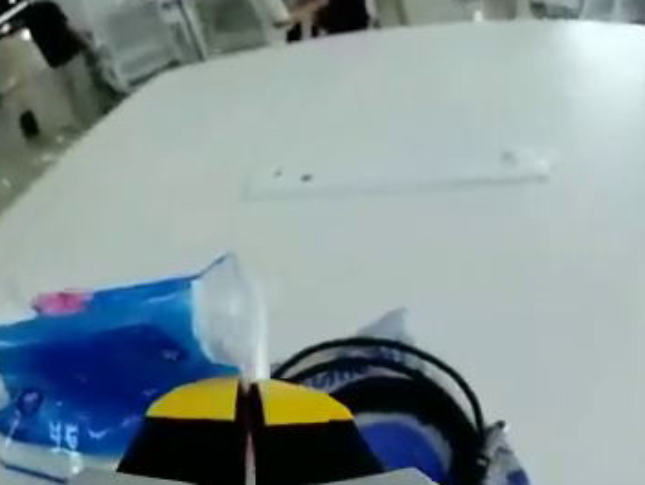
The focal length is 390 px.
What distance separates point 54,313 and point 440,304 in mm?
216

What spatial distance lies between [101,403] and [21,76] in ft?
16.021

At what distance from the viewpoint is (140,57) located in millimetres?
2293

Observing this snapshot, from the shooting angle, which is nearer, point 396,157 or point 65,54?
point 396,157

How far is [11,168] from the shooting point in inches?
116.91

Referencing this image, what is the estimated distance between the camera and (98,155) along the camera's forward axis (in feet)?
1.835

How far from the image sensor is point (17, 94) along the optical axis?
3.242 meters

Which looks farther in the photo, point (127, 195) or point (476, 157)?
point (127, 195)

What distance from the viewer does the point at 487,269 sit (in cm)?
25.3

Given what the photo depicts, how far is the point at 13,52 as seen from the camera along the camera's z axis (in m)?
2.975

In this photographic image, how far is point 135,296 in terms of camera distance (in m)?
0.121

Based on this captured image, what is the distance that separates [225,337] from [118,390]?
5.5cm

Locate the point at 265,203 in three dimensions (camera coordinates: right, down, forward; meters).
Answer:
(-0.053, -0.037, 0.358)

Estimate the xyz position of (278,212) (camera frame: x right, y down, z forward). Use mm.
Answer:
(-39, -27, 344)

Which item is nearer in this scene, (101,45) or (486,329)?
(486,329)

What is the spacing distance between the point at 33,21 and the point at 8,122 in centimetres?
181.0

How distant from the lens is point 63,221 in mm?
413

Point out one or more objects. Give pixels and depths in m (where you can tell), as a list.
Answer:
- cable coil (388, 410)
- long white strip (397, 173): 0.354 m
- packet (94, 364): 0.124 m
